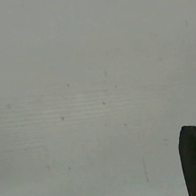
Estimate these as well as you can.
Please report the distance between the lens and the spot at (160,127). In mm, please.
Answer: I'd say 432 mm.
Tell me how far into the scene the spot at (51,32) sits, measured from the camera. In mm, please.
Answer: Depth: 420 mm.
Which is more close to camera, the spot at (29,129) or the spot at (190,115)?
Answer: The spot at (29,129) sits closer.
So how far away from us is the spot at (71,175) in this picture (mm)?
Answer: It's roughly 386 mm from the lens.
